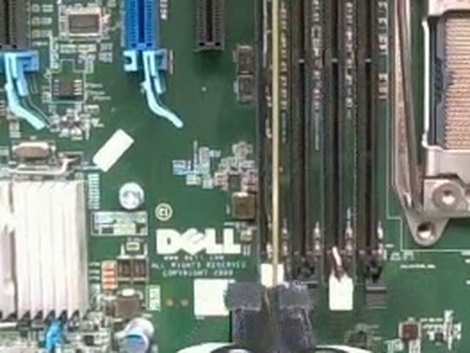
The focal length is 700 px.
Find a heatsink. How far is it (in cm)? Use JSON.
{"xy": [9, 234], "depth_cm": 21.8}
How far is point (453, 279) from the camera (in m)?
0.224
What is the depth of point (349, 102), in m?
0.219
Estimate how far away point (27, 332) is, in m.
0.226
